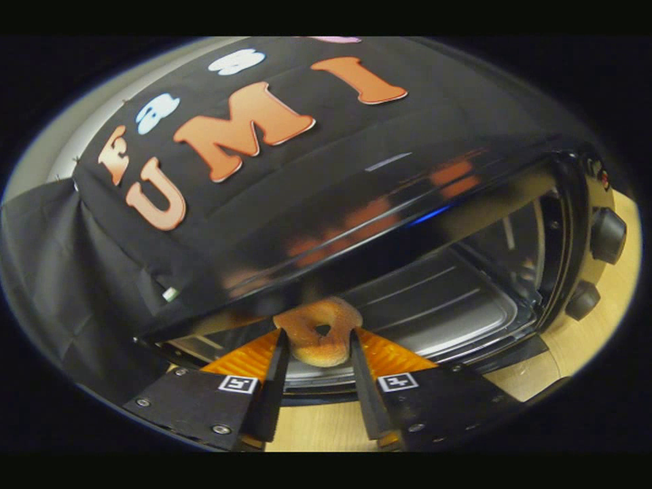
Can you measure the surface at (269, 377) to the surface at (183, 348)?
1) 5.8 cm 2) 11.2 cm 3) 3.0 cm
2
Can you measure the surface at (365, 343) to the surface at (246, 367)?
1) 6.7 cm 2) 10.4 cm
1
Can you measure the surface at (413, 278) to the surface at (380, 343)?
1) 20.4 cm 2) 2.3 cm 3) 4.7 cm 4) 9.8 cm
4
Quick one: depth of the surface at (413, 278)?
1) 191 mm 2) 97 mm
1
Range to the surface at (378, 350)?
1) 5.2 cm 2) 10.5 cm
2
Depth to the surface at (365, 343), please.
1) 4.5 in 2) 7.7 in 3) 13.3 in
1
